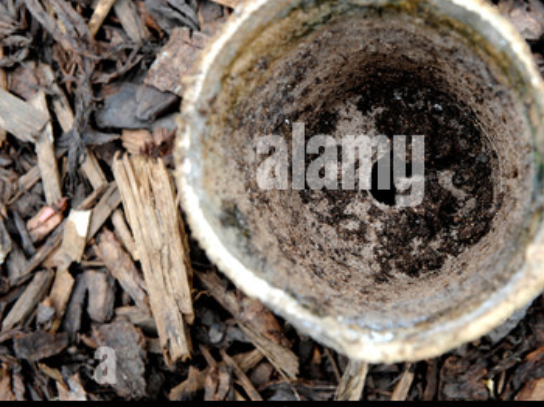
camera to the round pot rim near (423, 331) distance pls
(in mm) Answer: 144
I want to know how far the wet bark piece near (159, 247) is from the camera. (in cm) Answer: 20.1
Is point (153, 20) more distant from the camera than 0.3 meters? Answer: Nope.
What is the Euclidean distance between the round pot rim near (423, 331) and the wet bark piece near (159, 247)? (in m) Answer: 0.084
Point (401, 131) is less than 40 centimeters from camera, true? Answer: Yep.
